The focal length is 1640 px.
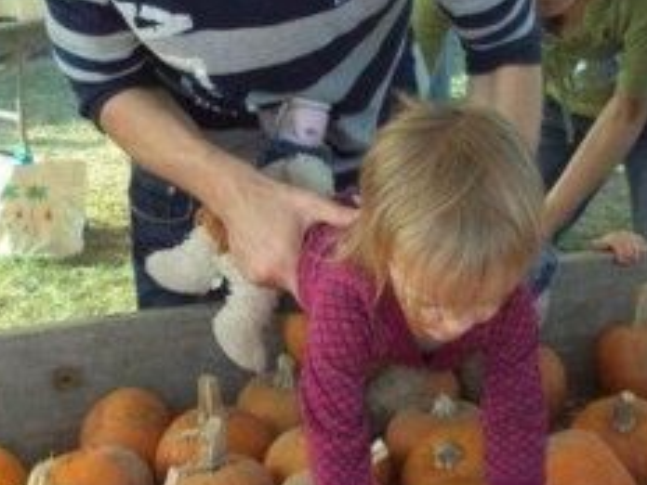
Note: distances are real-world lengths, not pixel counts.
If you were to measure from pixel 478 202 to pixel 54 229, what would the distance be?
5295 mm

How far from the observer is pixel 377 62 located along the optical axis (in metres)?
2.99

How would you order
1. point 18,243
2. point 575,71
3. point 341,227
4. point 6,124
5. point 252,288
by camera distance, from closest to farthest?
point 341,227, point 252,288, point 575,71, point 18,243, point 6,124

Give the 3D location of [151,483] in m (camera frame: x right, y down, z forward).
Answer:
(-0.30, 0.42, 2.82)

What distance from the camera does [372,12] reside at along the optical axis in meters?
2.86

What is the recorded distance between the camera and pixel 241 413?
3.02 metres

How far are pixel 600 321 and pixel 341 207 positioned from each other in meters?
1.10

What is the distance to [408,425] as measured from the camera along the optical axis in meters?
2.91

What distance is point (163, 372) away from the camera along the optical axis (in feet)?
10.6

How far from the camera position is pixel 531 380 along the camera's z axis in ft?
8.29

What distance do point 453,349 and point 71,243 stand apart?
478 cm

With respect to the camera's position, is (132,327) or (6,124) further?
(6,124)

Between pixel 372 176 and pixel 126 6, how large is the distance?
2.21 feet

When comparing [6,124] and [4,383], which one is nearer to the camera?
[4,383]

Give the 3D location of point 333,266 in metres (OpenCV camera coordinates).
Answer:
(0.01, 0.04, 2.44)

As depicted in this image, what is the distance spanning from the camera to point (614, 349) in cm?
331

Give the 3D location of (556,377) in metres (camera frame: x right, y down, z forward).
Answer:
(0.46, 0.26, 3.21)

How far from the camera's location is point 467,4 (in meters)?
2.80

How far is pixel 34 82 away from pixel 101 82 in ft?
30.8

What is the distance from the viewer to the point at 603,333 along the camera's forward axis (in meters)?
3.45

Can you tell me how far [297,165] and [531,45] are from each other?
1.52 feet

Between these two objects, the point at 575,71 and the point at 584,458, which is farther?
the point at 575,71

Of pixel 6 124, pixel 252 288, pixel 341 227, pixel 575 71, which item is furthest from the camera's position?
pixel 6 124
